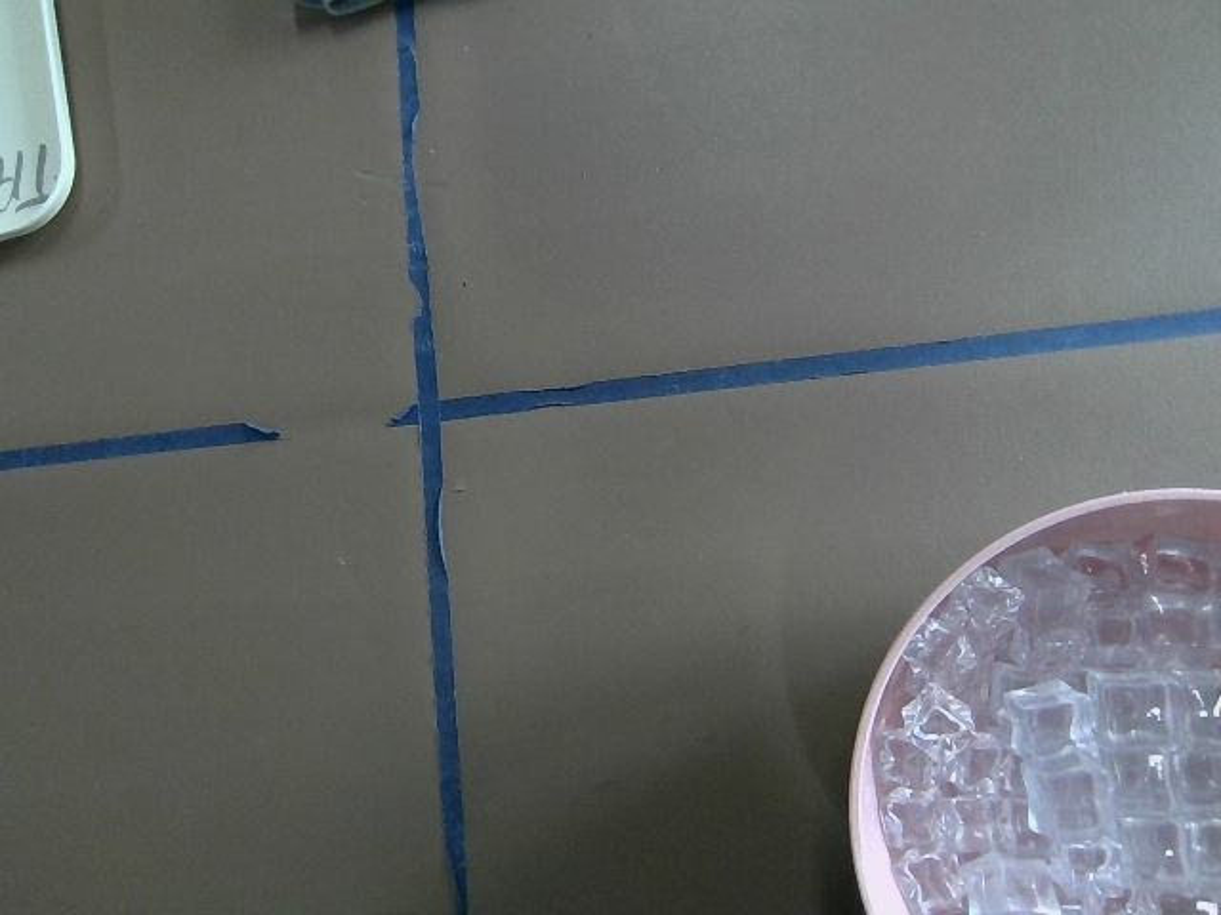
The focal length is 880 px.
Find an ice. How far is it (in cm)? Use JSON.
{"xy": [1002, 885], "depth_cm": 30.9}
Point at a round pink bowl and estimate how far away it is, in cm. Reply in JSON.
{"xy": [1189, 513], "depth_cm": 28.7}
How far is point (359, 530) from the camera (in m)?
0.41
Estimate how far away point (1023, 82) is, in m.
0.38
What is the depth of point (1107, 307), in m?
0.37
